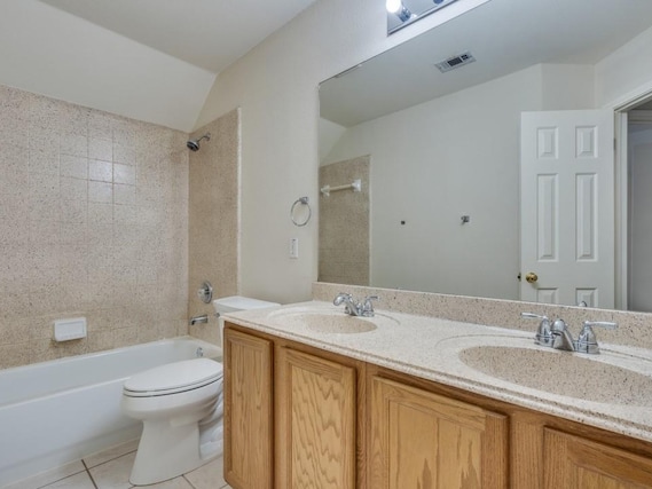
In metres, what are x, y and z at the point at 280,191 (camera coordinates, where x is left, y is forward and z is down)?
(0.27, 1.97, -0.32)

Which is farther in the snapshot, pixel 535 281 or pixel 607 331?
pixel 535 281

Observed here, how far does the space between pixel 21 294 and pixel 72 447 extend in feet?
3.26

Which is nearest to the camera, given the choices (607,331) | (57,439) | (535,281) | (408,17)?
(607,331)

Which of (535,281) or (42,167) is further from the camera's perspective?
(42,167)

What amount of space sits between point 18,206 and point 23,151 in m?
0.35

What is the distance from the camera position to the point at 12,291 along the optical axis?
209 centimetres

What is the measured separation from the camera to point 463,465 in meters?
0.69

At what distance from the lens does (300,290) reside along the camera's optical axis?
1.85 meters

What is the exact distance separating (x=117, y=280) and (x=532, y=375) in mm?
2648

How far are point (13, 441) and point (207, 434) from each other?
88 centimetres

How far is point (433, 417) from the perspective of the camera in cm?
75

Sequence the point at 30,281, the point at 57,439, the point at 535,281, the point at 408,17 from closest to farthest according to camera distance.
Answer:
the point at 535,281
the point at 408,17
the point at 57,439
the point at 30,281

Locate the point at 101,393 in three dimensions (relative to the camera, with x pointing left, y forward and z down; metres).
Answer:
(1.27, 1.91, 0.85)

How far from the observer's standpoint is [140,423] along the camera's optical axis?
2066mm

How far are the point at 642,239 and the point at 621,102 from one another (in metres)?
0.41

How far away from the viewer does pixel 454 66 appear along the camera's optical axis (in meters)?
1.31

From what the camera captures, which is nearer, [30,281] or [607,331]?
[607,331]

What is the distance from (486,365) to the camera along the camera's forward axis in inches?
35.7

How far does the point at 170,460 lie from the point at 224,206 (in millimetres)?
1552

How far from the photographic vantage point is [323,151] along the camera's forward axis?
1.76 m

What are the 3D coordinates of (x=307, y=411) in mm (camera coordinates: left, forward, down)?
(56, 1046, 535)

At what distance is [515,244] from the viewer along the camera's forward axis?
1150 mm
